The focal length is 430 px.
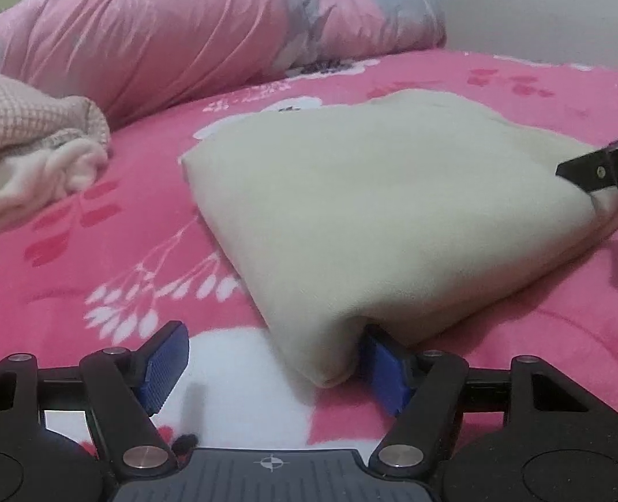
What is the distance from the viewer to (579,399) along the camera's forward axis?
73mm

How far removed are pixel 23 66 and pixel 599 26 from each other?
1626 millimetres

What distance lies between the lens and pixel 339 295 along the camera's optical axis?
0.433ft

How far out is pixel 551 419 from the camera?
0.219 ft

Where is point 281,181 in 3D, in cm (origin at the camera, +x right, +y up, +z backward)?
(-1.3, 3.4, -20.8)

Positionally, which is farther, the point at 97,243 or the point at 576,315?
the point at 97,243

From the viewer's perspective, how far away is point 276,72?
2.793ft

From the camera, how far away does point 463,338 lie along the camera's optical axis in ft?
0.52

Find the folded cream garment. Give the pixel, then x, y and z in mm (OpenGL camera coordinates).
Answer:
(388, 203), at (32, 19, -173)

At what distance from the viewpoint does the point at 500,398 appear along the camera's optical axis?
0.09 meters

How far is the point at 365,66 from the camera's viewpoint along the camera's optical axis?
861mm

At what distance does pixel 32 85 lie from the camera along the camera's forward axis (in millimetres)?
571

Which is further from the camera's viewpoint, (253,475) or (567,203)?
(567,203)

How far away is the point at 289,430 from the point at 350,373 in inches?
1.12

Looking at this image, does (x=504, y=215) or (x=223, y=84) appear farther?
(x=223, y=84)

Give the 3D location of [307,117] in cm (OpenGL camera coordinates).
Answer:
(0.0, 8.9, -27.8)

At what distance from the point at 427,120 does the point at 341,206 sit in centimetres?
10.3

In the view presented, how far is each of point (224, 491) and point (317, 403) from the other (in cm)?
9.5
